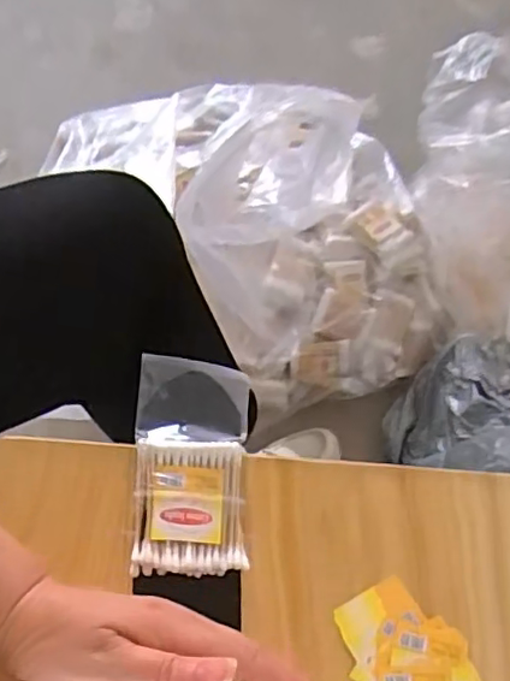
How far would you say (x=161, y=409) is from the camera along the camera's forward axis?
411 mm

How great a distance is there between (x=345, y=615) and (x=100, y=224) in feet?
1.084

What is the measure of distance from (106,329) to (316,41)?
3.034ft

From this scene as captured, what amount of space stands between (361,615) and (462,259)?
0.763 metres

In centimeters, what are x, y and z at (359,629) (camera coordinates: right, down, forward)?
(5.8, 16.2, 36.7)

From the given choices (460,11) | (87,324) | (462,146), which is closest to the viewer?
(87,324)

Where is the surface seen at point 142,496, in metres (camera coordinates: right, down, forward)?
(-0.065, 0.090, 0.379)

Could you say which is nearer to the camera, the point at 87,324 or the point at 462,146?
the point at 87,324

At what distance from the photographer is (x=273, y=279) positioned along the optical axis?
92.1 cm

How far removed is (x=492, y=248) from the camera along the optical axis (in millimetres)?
1055

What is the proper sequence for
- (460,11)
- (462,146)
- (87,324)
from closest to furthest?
(87,324)
(462,146)
(460,11)

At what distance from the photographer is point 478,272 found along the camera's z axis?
105.5 centimetres

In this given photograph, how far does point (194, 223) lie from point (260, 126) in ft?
0.323

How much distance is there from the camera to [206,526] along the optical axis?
371mm

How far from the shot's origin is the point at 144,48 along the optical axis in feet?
4.198

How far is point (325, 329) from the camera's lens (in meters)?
0.916

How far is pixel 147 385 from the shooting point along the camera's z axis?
413mm

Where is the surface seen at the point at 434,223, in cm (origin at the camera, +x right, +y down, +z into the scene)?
(24.8, -15.2, 105.2)

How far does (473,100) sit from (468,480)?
83.7cm

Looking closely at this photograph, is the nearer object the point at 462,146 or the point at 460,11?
the point at 462,146

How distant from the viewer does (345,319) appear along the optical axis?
3.015 ft

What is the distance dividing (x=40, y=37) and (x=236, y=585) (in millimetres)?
1238
